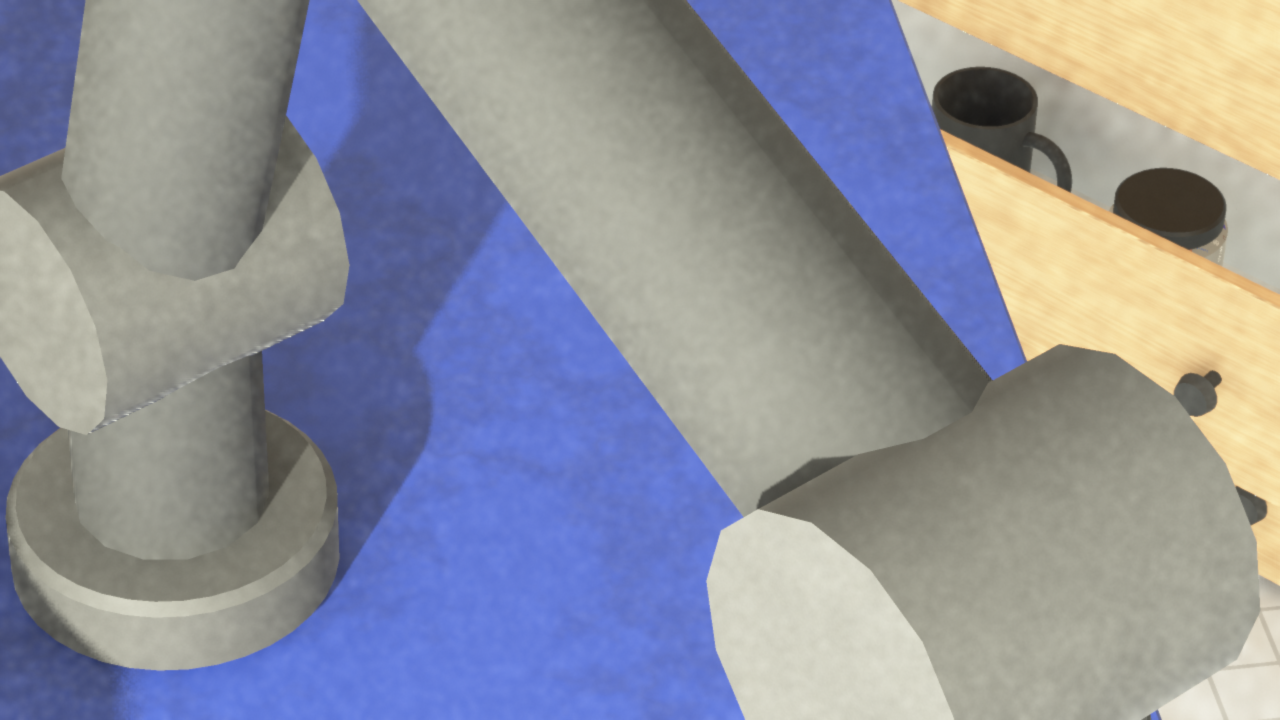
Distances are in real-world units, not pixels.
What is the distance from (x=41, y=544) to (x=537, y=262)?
0.920 ft

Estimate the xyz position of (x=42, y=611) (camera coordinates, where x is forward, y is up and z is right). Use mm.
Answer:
(1427, -93, -220)

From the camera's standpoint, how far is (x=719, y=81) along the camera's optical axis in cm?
102.2

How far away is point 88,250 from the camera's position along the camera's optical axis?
4.303ft

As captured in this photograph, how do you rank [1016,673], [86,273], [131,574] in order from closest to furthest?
[1016,673] → [86,273] → [131,574]

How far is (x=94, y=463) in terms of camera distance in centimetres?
139.9

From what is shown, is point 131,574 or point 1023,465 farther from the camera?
point 131,574

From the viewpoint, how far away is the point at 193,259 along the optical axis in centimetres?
131.9

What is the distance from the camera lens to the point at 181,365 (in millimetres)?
1344

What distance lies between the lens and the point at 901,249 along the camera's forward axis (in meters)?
1.62

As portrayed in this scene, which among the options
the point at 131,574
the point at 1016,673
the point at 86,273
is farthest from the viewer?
the point at 131,574

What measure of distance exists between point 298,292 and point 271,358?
0.670ft

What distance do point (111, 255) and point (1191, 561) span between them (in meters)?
0.49

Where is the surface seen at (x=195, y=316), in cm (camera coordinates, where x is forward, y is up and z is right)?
(133.4, 1.5, -15.3)

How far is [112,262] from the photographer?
131.4 cm

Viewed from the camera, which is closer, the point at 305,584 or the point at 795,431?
the point at 795,431

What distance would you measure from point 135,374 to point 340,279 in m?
0.09

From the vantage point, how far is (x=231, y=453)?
1401 mm

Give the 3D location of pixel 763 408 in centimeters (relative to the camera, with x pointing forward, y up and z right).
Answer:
(97.3, -1.2, 3.1)

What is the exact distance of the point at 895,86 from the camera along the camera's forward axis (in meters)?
1.71

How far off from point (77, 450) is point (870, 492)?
54.1 cm

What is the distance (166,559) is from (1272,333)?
1059mm

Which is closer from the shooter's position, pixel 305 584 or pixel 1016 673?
pixel 1016 673
